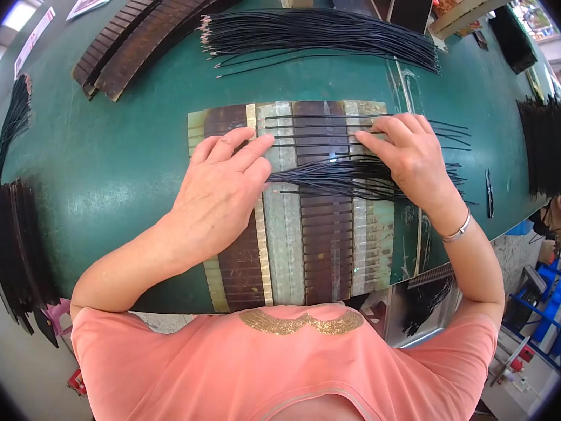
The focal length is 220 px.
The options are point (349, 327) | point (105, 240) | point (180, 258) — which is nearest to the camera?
point (180, 258)

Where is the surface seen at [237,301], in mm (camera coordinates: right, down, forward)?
(-59, 125, 272)

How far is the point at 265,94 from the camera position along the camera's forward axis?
0.241m

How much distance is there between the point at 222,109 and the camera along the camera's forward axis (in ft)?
0.755

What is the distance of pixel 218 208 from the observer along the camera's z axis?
0.180 metres

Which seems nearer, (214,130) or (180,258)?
(180,258)

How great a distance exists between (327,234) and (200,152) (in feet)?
0.581

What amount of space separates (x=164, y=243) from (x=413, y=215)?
12.63 inches

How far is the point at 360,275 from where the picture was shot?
11.00 inches

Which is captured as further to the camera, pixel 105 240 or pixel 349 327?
pixel 105 240

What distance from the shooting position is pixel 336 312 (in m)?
0.248

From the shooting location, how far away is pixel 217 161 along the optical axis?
0.189m

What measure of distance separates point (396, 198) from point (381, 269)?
105 millimetres

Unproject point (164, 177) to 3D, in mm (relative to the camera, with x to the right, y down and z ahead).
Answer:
(-150, -42, 248)

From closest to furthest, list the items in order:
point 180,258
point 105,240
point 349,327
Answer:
point 180,258
point 349,327
point 105,240

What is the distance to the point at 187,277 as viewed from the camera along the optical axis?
27.3cm

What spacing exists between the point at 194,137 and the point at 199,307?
235 millimetres

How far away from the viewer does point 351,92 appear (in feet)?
0.802

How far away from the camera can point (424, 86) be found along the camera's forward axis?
0.808 feet

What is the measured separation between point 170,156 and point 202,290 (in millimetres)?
185

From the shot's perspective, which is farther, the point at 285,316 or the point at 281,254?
the point at 281,254

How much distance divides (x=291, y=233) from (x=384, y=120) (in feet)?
0.566

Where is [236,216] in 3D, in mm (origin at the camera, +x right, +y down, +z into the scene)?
(-39, 5, 186)
